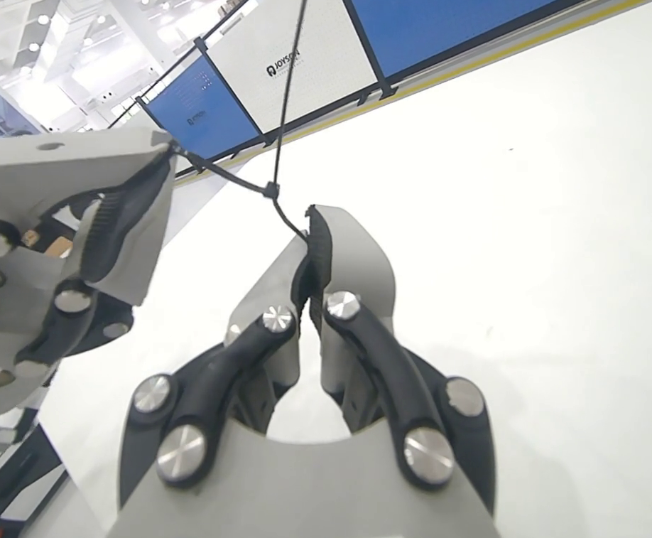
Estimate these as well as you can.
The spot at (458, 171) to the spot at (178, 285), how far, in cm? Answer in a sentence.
From the spot at (458, 171) to the spot at (178, 285) it is 37.7 cm.
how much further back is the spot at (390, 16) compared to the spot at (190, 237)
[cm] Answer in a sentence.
With the spot at (190, 237) set to zero depth, the spot at (390, 16) sits at 140.8 cm.
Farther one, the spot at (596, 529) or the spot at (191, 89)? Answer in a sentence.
Of the spot at (596, 529) and the spot at (191, 89), the camera is farther from the spot at (191, 89).
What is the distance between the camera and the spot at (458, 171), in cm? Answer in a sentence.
From the lens, the spot at (458, 171) is about 29.1 cm away.
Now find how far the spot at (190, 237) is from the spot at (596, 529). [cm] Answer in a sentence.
From the spot at (596, 529) to the spot at (190, 237) it is 56.3 cm.
